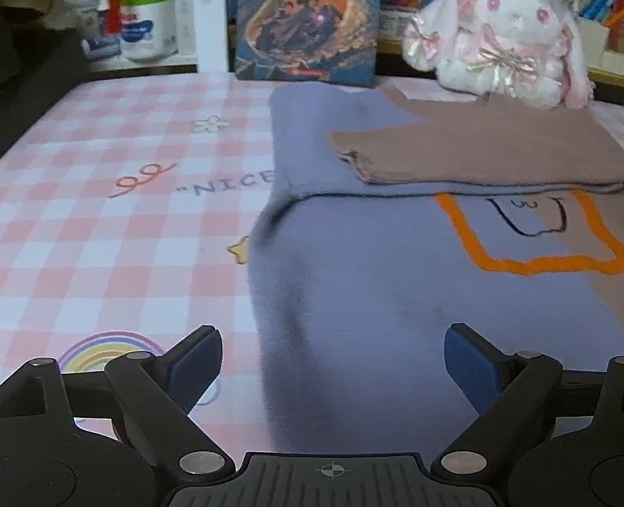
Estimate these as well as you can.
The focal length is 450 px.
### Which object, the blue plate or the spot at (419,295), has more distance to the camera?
I can't tell, because I don't see any blue plate.

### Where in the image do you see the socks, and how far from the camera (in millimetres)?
The camera can't see the socks from here.

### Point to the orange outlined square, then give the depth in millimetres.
(531,237), 280mm

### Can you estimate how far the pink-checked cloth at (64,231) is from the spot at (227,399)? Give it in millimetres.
Roughly 181mm

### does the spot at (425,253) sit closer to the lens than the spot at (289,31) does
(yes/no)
Yes

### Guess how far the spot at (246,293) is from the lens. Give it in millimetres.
Roughly 249mm

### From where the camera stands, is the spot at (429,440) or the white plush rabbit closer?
The spot at (429,440)

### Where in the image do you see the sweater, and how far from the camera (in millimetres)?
(393,290), 242mm

